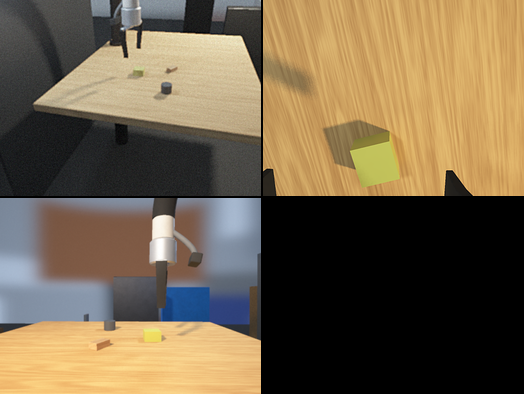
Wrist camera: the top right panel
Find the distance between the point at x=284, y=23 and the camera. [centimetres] around 18.2 centimetres
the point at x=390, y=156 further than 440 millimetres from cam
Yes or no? no
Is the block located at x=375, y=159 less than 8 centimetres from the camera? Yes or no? no
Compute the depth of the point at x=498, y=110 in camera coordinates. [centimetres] around 20.3 centimetres
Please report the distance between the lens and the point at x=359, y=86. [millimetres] around 196 millimetres
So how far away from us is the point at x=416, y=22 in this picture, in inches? around 7.2 inches
